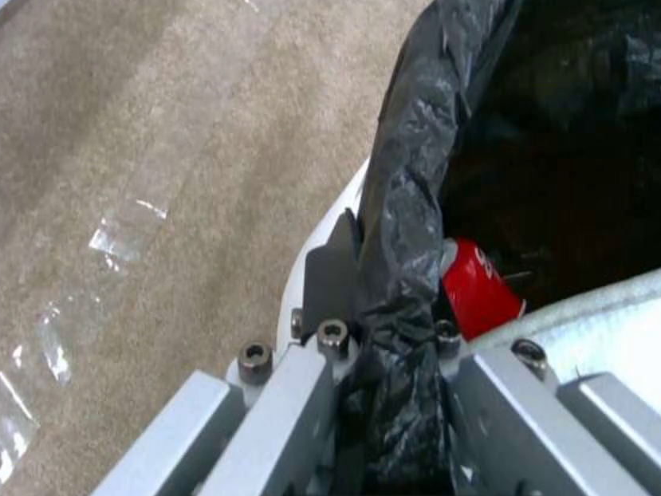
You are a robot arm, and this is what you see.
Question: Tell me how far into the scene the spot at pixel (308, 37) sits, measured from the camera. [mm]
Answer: 567 millimeters

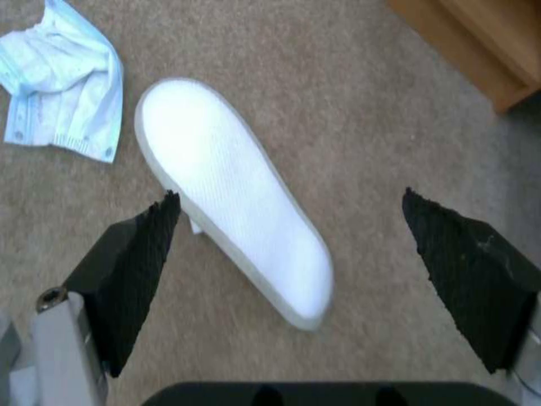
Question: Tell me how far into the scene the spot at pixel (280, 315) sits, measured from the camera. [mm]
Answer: 303 millimeters

